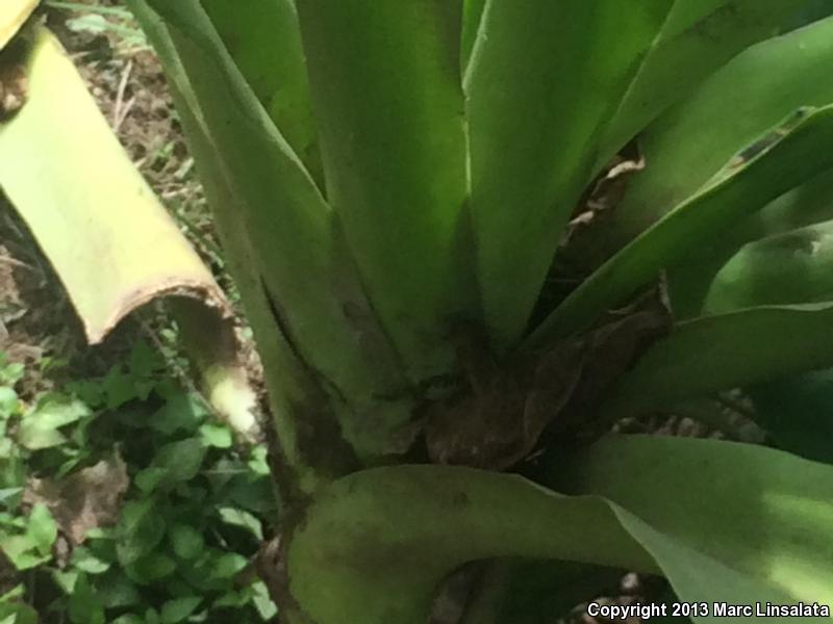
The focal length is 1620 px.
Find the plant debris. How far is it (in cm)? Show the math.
Location: (82, 497)
Edge pixels: (25, 502), (129, 482)
Size in the image = √((129 - 25)² + (502 - 482)²) = 106 px
Real size ≈ 7.0 cm
Distance = focal length · real size / size in the image = 1620 · 7.0 / 106 = 107.0 cm
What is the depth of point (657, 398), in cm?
85.9
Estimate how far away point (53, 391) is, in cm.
111.5
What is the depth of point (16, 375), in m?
1.105
